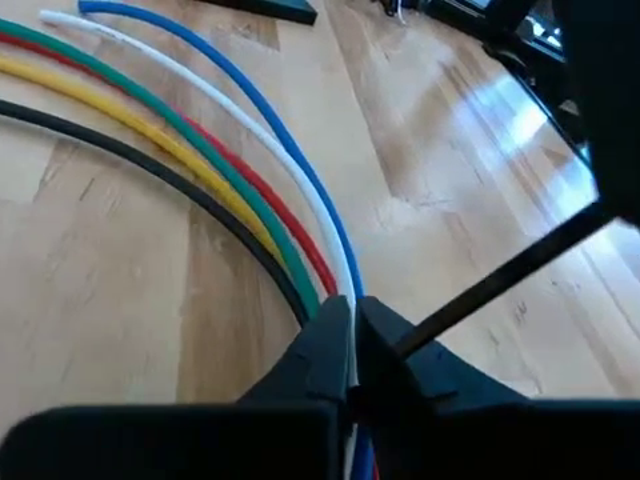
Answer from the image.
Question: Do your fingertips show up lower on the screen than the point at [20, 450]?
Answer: no

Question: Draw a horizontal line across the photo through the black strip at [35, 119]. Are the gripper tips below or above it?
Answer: below

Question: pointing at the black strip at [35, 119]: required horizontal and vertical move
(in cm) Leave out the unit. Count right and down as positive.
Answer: [-9.8, -4.7]

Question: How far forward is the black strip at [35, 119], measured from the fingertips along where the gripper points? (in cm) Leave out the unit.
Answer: 4.2

